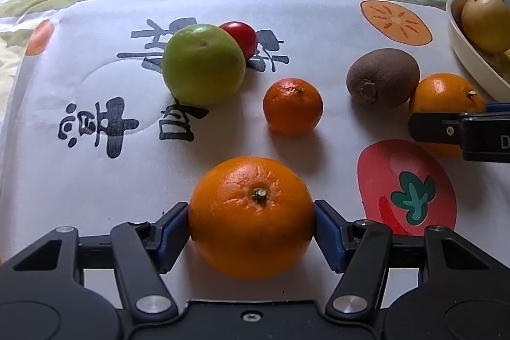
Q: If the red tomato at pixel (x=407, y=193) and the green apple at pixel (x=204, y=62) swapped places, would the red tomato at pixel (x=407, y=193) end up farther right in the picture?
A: no
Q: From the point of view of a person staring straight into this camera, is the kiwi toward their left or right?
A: left
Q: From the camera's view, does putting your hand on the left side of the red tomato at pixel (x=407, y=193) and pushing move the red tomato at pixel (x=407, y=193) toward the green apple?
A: no
